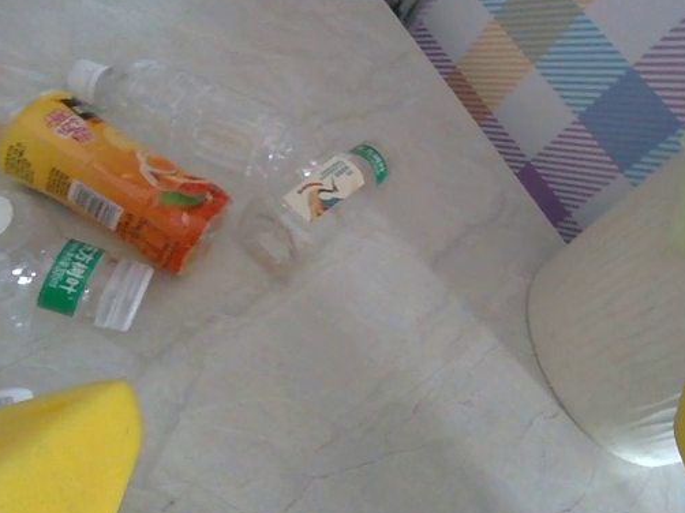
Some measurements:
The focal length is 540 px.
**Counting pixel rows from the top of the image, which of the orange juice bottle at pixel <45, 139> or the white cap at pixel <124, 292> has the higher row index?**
the white cap

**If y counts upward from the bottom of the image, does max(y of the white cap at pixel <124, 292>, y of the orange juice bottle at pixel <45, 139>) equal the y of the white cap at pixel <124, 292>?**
no

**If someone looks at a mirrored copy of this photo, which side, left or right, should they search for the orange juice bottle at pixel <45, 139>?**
right

